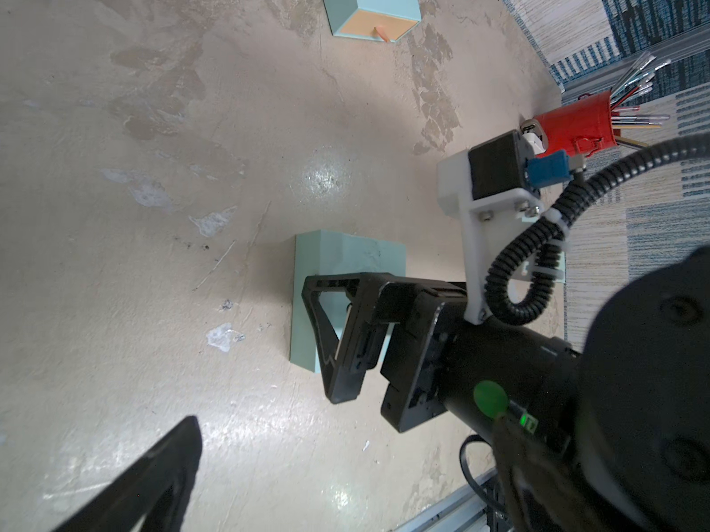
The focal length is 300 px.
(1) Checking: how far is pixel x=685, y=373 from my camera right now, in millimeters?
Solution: 67 mm
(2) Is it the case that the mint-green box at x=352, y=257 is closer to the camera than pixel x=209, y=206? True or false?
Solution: False
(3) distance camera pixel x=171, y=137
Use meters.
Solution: 0.173 m
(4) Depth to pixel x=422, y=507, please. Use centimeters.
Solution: 32.0 cm
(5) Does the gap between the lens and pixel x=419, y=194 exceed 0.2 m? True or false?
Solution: True
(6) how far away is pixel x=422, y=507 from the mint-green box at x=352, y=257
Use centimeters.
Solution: 27.3 cm
